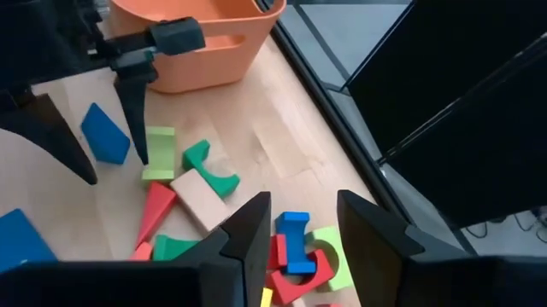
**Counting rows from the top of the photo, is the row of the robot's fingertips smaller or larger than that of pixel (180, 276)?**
The row number is smaller for the robot's fingertips.

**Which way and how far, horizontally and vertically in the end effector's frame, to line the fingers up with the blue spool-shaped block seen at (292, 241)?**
It's 8 mm right and 133 mm down in the gripper's frame.

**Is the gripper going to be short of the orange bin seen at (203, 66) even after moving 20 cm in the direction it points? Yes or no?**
yes

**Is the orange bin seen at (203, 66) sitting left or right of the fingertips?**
Left!

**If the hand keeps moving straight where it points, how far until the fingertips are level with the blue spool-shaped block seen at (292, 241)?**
About 145 mm, forward only.

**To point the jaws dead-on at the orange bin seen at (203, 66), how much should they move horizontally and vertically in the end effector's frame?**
The in-plane displacement from the gripper axis to the orange bin seen at (203, 66) amounts to 94 mm left and 40 mm up.

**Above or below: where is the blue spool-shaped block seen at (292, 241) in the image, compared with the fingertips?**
The blue spool-shaped block seen at (292, 241) appears below the fingertips in the image.

